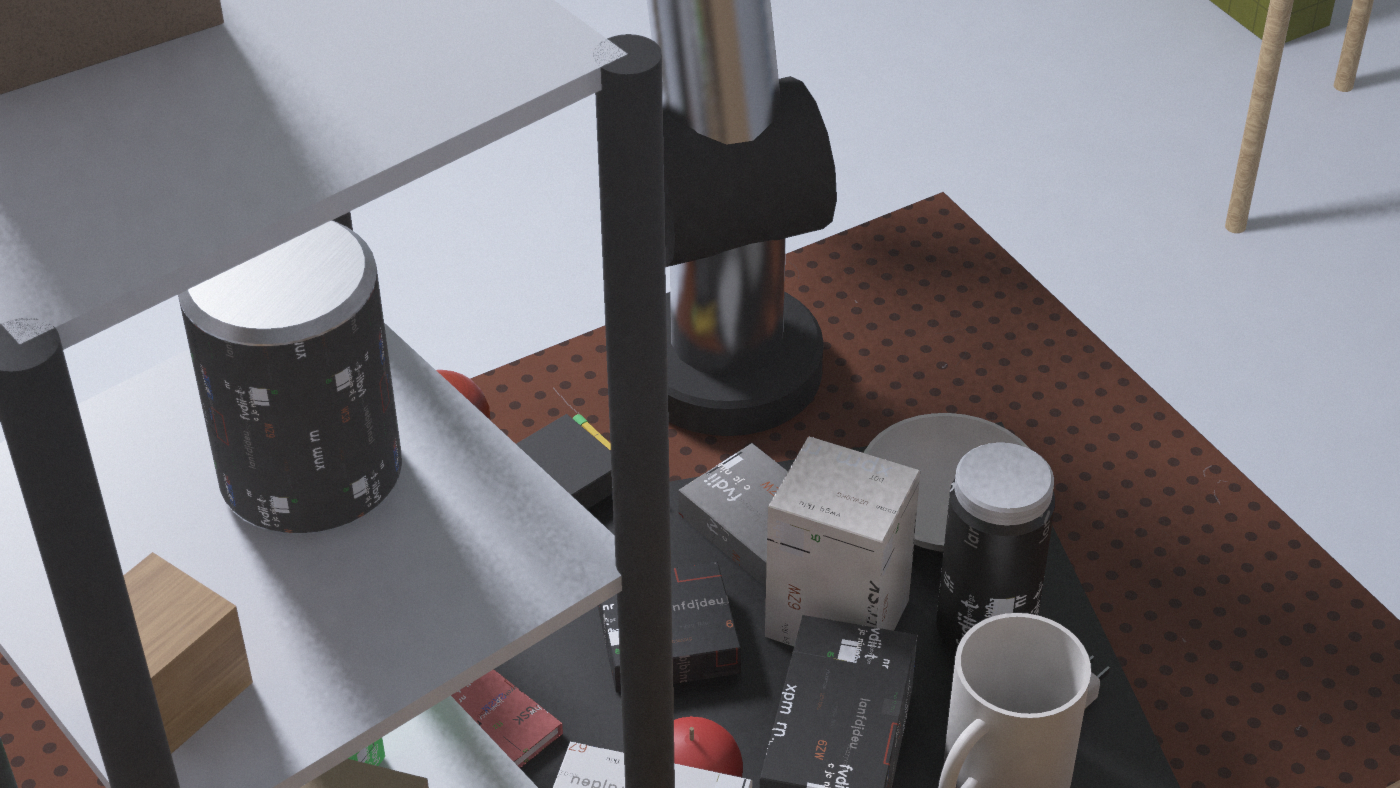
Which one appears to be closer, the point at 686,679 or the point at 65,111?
the point at 65,111

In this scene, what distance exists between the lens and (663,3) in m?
1.479

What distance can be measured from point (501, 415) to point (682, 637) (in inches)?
10.56

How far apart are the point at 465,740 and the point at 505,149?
2.165 metres

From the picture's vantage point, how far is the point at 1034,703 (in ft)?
4.719

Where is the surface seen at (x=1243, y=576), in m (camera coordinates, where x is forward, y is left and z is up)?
(1.546, -0.366, -0.123)

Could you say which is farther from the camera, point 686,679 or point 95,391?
point 95,391

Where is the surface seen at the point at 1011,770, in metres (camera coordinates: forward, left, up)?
(1.368, -0.186, -0.224)

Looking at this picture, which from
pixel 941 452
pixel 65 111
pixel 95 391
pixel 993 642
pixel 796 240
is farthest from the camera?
pixel 796 240

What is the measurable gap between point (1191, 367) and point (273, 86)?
2316 mm

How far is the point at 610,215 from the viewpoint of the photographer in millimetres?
765

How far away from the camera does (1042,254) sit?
306.6 cm

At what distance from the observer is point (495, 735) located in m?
1.437

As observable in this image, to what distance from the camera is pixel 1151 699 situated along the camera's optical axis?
147.1 cm

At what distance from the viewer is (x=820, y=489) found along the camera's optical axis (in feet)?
4.693

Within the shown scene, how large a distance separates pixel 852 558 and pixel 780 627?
9.9 cm

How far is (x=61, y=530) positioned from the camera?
67.0cm
